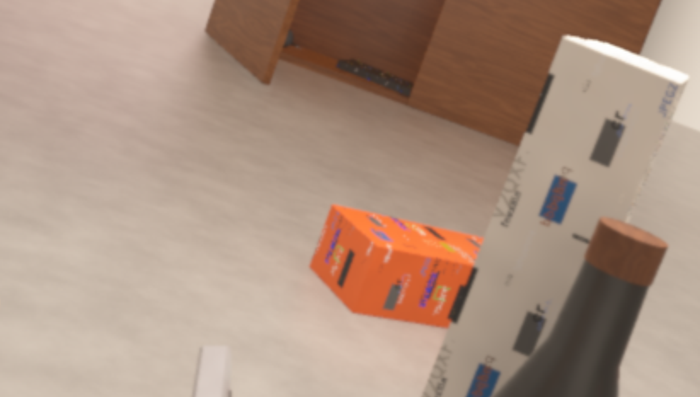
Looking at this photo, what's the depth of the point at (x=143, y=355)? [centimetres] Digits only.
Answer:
75.9
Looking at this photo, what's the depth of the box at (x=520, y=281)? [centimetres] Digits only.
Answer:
51.4
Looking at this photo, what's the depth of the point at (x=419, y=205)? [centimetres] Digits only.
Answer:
148.5
